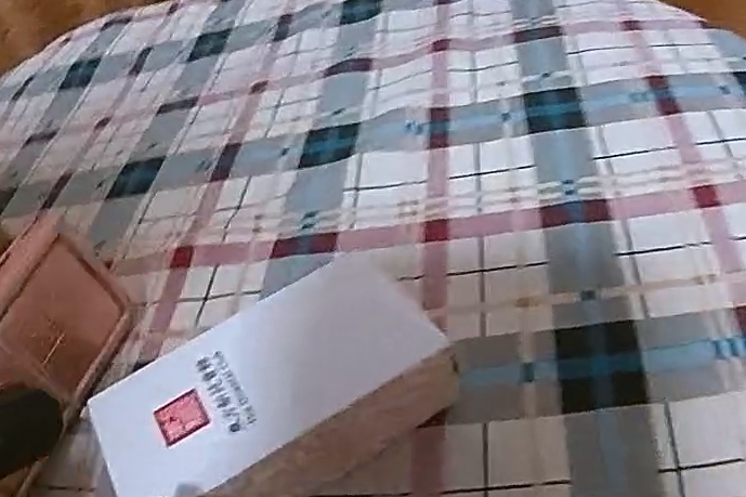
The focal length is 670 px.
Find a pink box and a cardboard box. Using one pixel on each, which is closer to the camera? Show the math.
Pink box: at (50, 312), depth ≈ 16.5 cm
Cardboard box: at (279, 401), depth ≈ 13.4 cm
Depths: 13.4 < 16.5
Answer: cardboard box
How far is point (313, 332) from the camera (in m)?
0.144
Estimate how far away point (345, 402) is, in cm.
13.2
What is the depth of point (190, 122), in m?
0.269
